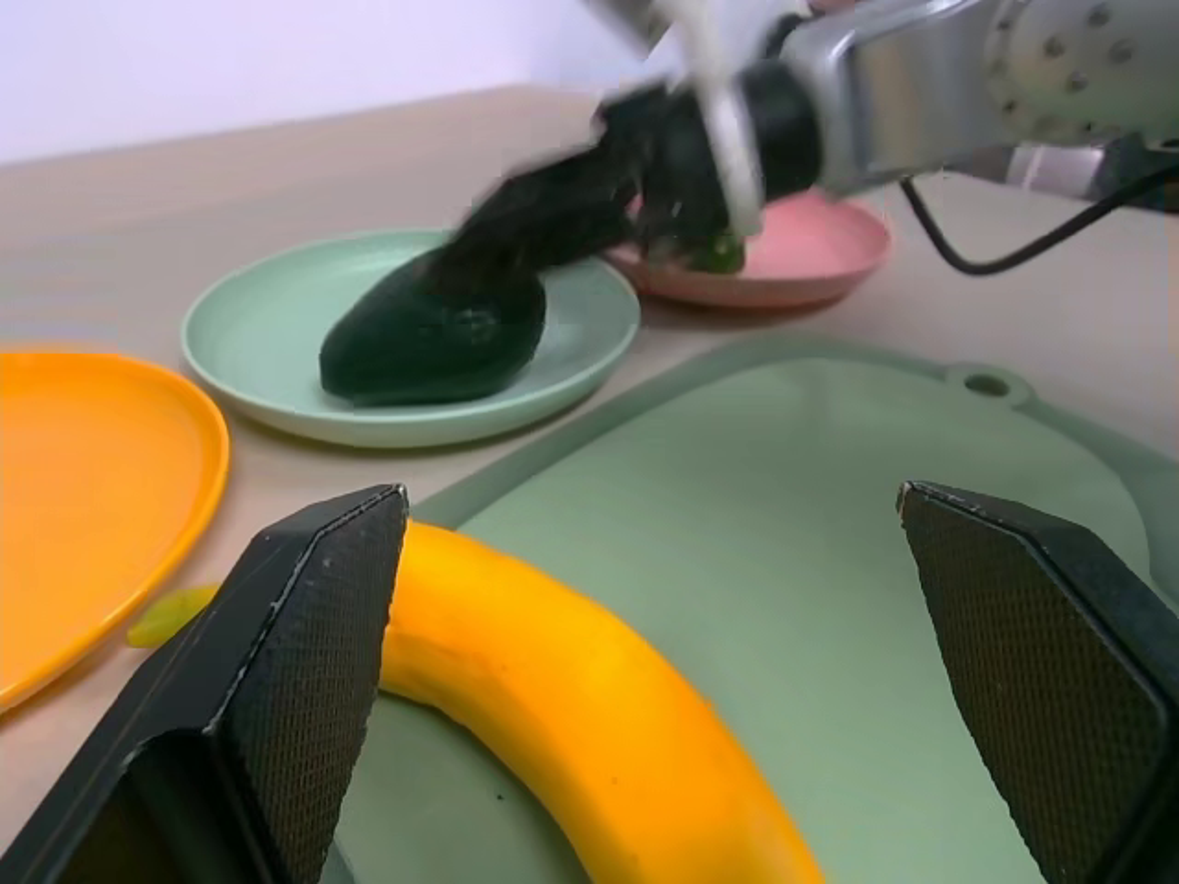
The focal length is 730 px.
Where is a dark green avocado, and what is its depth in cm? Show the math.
Location: (439, 332)
Edges: (334, 329), (542, 329)
Size in the image = 542 - 334 = 208 px
Real size ≈ 7.7 cm
Distance = focal length · real size / size in the image = 730 · 7.7 / 208 = 27.0 cm
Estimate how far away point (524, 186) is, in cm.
25.1
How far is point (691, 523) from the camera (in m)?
0.221
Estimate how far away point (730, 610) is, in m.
0.194
